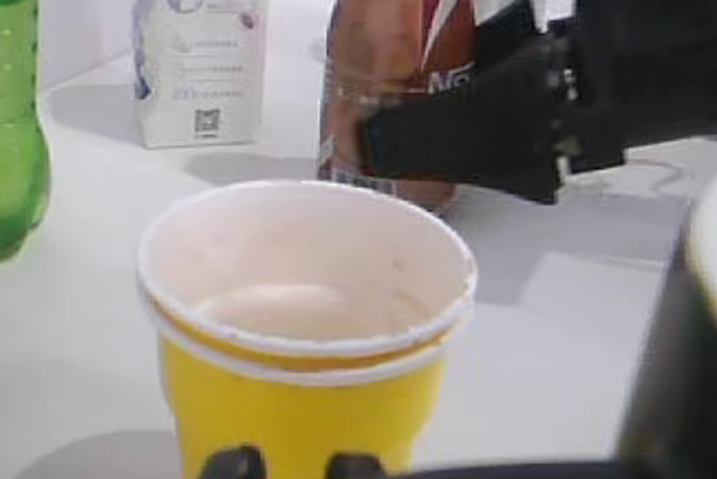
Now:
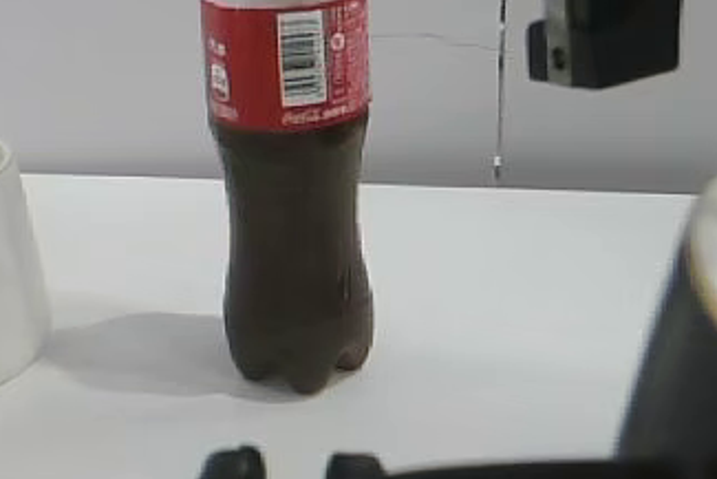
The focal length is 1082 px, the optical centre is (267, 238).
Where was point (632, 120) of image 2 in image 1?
out of view
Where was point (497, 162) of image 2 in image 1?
out of view
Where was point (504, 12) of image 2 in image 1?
out of view
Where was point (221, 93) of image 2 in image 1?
out of view
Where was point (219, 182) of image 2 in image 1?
hidden
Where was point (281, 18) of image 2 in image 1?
out of view
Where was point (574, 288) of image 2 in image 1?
out of view
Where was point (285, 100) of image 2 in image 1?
out of view
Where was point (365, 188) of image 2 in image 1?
out of view
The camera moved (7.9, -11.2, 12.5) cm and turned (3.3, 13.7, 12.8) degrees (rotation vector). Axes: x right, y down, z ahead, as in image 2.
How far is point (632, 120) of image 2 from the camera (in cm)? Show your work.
Same point in image 1: out of view, so can't triangulate
Depth: about 62.3 cm
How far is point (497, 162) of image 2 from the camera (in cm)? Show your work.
Same point in image 1: out of view, so can't triangulate
Depth: about 64.9 cm
